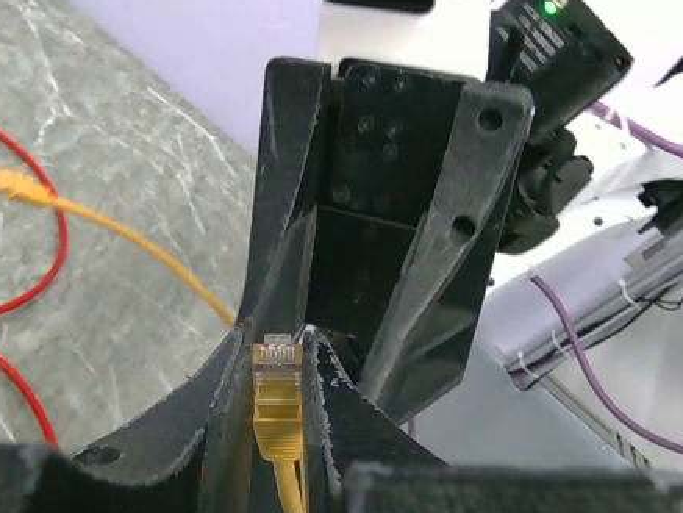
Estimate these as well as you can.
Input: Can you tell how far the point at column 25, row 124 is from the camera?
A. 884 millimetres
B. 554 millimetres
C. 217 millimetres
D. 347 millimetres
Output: B.
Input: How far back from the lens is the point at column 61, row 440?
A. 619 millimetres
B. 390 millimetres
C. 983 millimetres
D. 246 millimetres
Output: B.
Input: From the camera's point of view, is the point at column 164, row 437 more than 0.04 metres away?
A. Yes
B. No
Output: A.
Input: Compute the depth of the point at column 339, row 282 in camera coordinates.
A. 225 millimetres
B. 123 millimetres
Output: A.
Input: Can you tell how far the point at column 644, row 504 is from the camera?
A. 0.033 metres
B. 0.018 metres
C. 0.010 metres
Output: A.
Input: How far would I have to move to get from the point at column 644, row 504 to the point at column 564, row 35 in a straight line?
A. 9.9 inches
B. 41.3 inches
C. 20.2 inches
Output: A.
